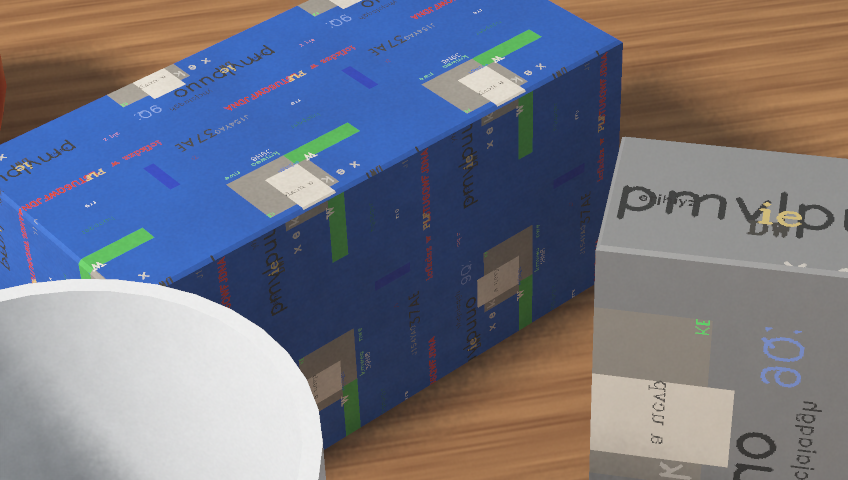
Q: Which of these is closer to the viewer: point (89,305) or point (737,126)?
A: Point (89,305).
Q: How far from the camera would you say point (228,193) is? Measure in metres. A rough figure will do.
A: 0.42m.
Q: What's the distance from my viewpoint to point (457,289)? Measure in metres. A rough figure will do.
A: 0.46m.
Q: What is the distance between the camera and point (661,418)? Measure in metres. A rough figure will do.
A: 0.41m.
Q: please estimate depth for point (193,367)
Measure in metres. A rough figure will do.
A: 0.33m.
